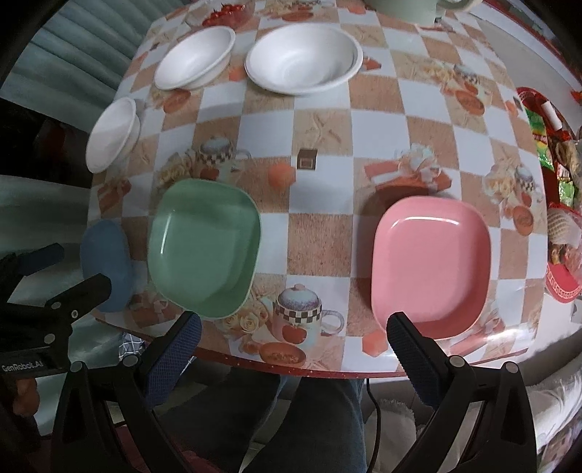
The depth at pixel (363, 235) is 8.4 inches.
Pixel (308, 278) appears at a camera distance of 8.9 inches.
The estimated depth of pixel (251, 163) from the camera is 9.2 inches.
Relative to the camera, pixel (399, 220) sits at a depth of 7.9 inches.
From the viewpoint of this photo, pixel (383, 286) is 8.1 inches away.
As the crow flies, pixel (308, 278) to pixel (383, 286) is 3.0 inches.
Checking pixel (223, 346) against pixel (386, 366), the one with less depth is pixel (386, 366).
